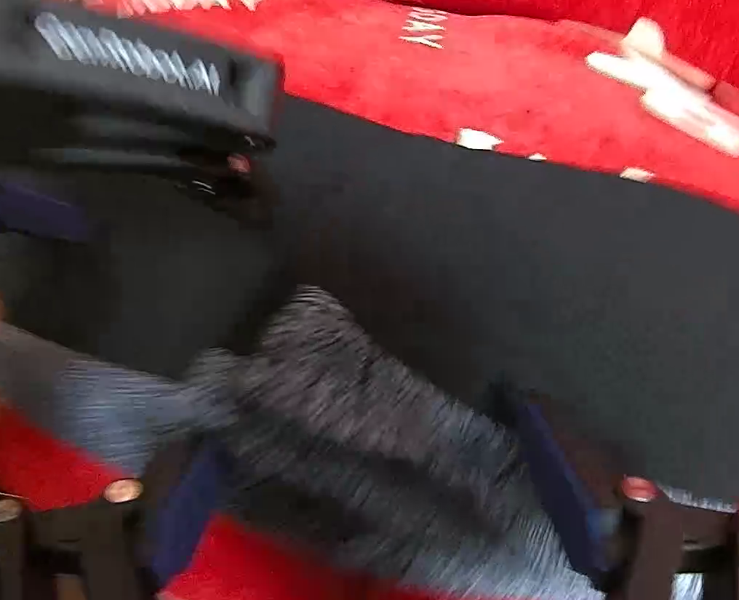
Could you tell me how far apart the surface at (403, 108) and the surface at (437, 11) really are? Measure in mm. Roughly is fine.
Best guess: 232 millimeters.
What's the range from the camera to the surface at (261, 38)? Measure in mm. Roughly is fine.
370 millimeters or so.
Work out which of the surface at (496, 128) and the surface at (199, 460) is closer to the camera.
I'd say the surface at (199, 460).
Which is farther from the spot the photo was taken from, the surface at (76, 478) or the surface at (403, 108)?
The surface at (403, 108), I'd say.
